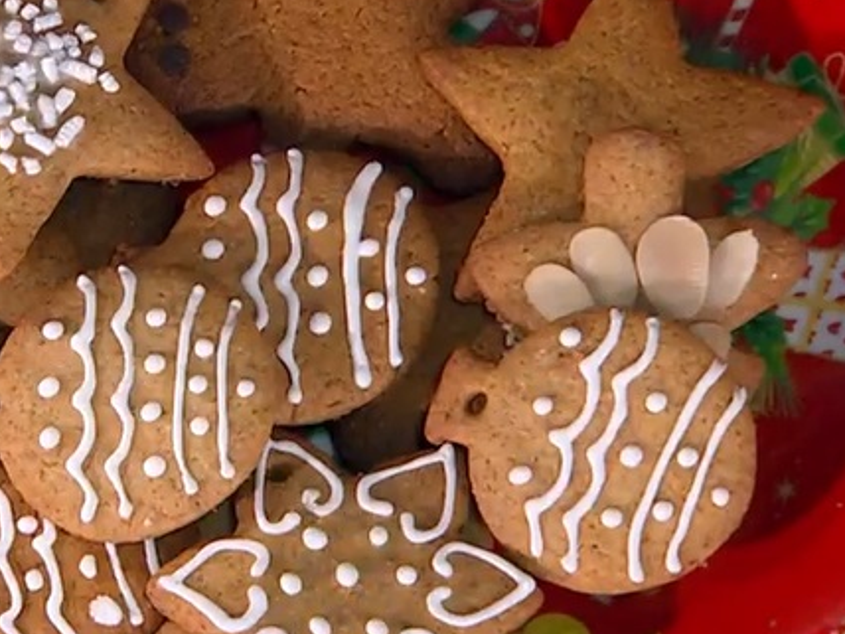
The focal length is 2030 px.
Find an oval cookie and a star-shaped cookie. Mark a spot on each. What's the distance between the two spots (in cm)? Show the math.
Oval cookie: at (127, 403), depth ≈ 36.3 cm
Star-shaped cookie: at (607, 101), depth ≈ 36.8 cm
Offset in the image plane ≈ 10.3 cm
Depth offset = 36.8 - 36.3 = 0.5 cm
Total distance = √(offset in the image plane² + depth offset²) = √(10.3² + 0.5²) = 10.3 cm
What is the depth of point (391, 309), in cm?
37.1
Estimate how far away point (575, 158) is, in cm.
36.5
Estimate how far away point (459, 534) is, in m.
0.378
